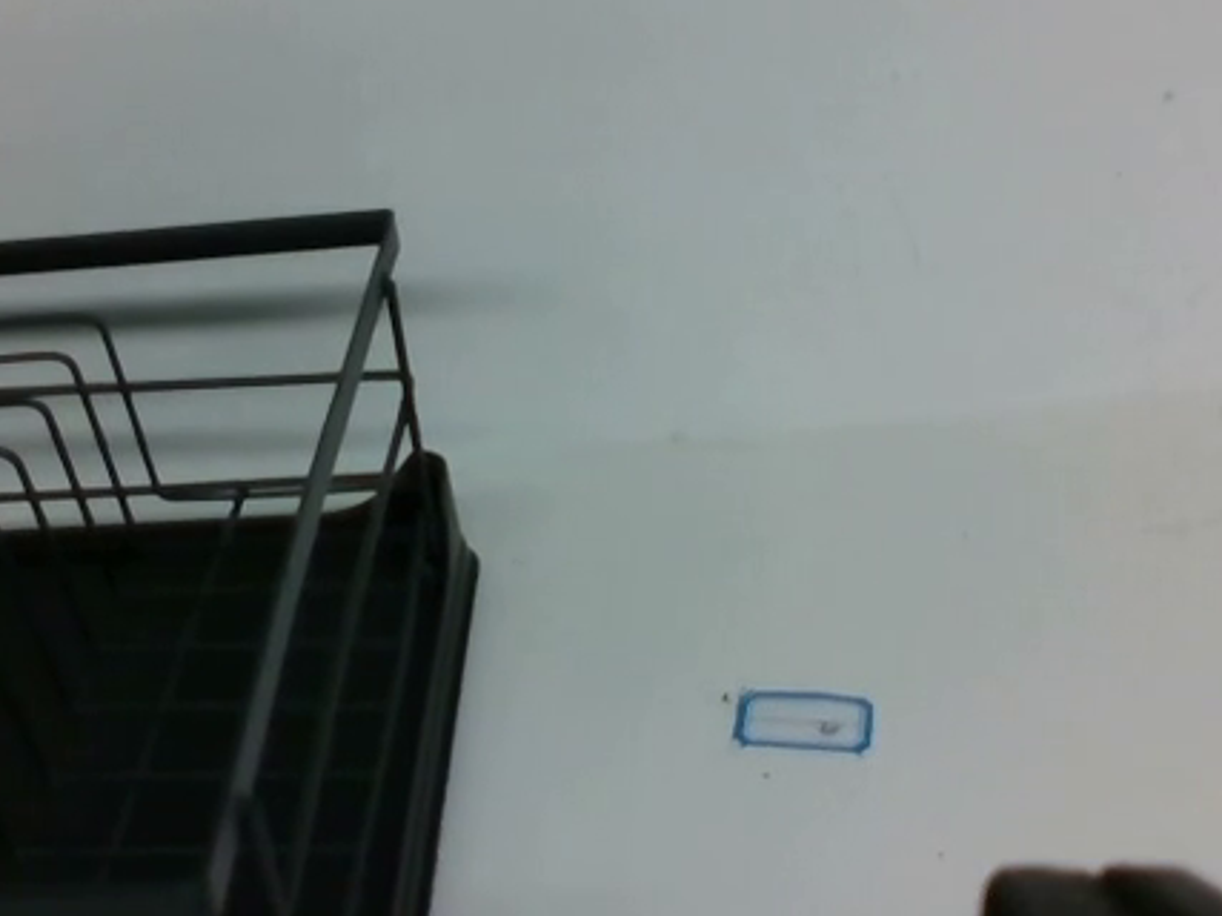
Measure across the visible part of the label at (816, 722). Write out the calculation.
True size ≈ 3.9 cm
Edge pixels: (733, 719), (873, 725)
Size in the image = √((873 - 733)² + (725 - 719)²) = 140 px
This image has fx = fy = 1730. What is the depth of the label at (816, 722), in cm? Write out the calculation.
Depth = focal length · true size / size in the image = 1730 · 3.9 / 140 = 48.2 cm
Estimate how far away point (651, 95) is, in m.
0.56
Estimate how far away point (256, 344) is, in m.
0.62
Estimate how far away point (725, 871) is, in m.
0.46
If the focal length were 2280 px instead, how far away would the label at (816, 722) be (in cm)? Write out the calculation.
Depth = focal length · true size / size in the image = 2280 · 3.9 / 140 = 63.5 cm
